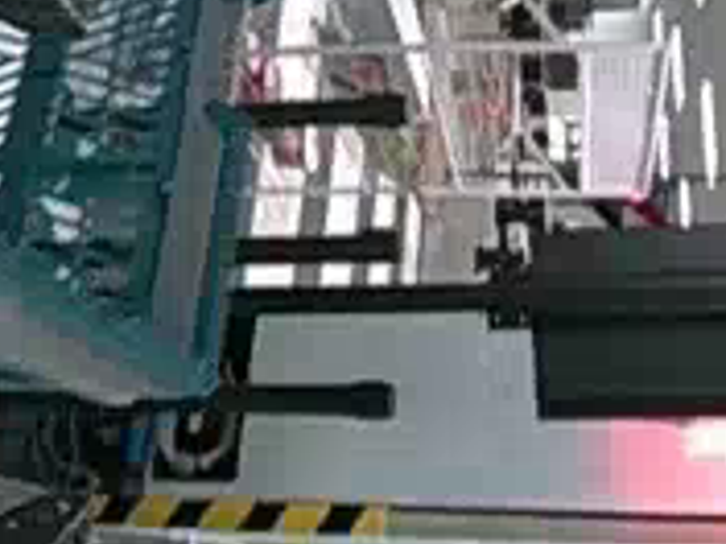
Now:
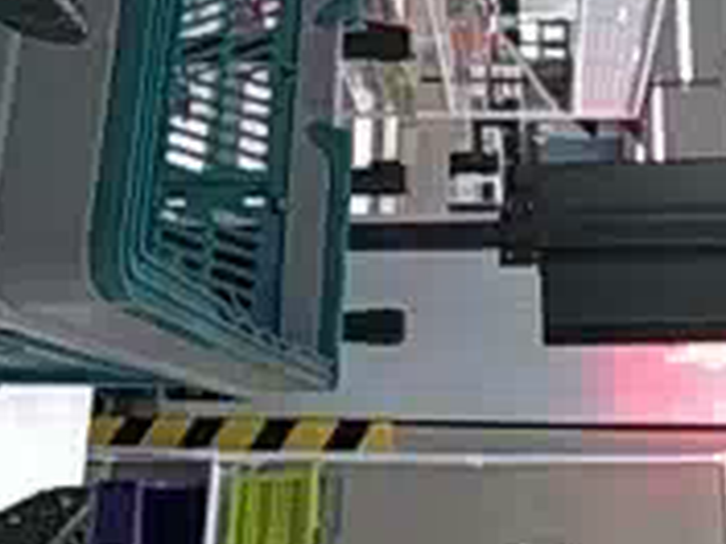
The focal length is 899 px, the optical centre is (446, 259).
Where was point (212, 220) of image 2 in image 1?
[91, 206]
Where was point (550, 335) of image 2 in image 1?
[545, 409]
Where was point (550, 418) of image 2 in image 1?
[554, 506]
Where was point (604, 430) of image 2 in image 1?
[612, 520]
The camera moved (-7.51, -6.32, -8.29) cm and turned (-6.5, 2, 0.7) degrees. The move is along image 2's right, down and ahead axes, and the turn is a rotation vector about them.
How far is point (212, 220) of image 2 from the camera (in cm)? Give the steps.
In image 1: (91, 206)
Lens distortion: small
Without the rotation = (91, 206) rotated by (6.5, -2, -0.7) degrees = (48, 106)
Shift in x = 48 − 212 = -164 px
Pixels from centre = 48 − 446 = -398 px
Depth = (focal length × move right − pixels from centre × move ahead) ÷ shift = (899 × (-7.51) − (-398) × (-8.29)) ÷ (-164) = (-6751.49 − 3299.42) ÷ (-164) = -10050.91 ÷ (-164) = 61.3 cm
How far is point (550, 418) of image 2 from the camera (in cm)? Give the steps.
In image 1: (554, 506)
Lens distortion: small
Without the rotation = (554, 506) rotated by (6.5, -2, -0.7) degrees = (522, 397)
Shift in x = 522 − 550 = -28 px
Pixels from centre = 522 − 446 = 76 px
Depth = (focal length × move right − pixels from centre × move ahead) ÷ shift = (899 × (-7.51) − 76 × (-8.29)) ÷ (-28) = (-6751.49 − (-630.04)) ÷ (-28) = -6121.45 ÷ (-28) = 218.6 cm
